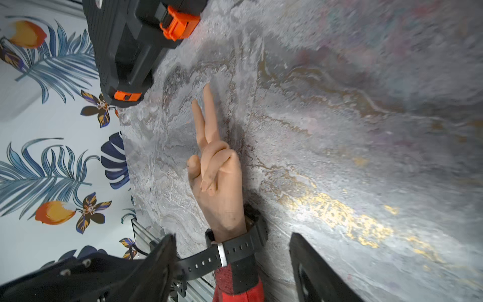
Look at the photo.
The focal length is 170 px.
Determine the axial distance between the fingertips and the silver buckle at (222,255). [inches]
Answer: around 2.1 in
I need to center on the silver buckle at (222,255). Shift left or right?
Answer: left
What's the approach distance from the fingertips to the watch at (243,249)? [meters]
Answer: around 0.058 m
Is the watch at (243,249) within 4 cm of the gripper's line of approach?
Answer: no
